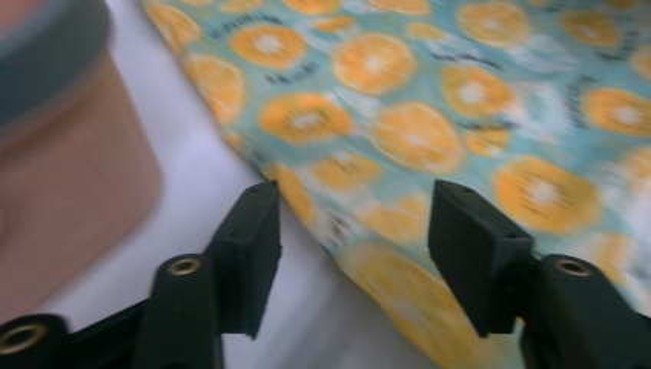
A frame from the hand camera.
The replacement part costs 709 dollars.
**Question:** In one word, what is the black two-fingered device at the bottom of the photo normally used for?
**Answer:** Gripping

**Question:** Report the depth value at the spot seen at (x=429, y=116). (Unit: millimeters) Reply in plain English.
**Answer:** Seen from the camera, the spot seen at (x=429, y=116) lies at a depth of 185mm.

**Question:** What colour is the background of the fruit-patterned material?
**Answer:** Light blue-green

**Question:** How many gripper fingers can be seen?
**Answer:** Two

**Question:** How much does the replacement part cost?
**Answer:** 709 dollars

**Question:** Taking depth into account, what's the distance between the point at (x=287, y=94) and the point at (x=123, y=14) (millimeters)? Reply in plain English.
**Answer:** The point at (x=287, y=94) and the point at (x=123, y=14) sit about 132mm from each other.

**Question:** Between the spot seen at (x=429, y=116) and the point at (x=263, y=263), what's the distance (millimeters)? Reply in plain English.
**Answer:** The point at (x=263, y=263) lies at a distance from the spot seen at (x=429, y=116) of about 141mm.

